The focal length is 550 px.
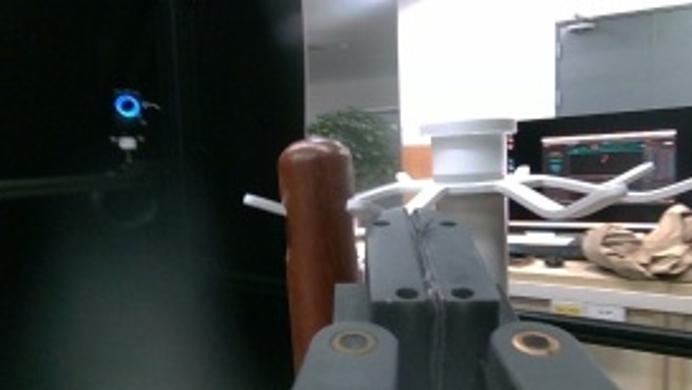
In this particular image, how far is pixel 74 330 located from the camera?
142.5 cm

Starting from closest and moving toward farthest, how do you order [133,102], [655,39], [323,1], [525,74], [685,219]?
[685,219]
[133,102]
[655,39]
[525,74]
[323,1]

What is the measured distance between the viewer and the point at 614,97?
4315mm

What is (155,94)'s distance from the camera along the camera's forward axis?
1567 mm

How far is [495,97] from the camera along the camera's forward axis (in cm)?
477.6

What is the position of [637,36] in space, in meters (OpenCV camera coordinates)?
(2.245, -1.217, 4.214)

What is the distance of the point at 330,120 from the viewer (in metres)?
4.80

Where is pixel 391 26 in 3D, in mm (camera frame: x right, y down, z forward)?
(424, -1547, 5133)

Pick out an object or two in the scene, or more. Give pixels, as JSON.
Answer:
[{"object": "crown", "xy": [472, 176]}, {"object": "brown handle", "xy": [318, 234]}]

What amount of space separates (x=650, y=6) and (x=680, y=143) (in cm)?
327.2

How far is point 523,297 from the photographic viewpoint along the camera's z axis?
1307 mm

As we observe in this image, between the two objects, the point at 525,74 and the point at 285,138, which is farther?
the point at 525,74

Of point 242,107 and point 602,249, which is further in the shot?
point 242,107

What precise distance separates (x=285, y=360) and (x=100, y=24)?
3.275 feet

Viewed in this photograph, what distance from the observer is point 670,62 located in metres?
4.10

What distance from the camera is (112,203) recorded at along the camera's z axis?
1.51 metres

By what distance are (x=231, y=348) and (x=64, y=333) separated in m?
0.42

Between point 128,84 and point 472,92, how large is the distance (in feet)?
12.46
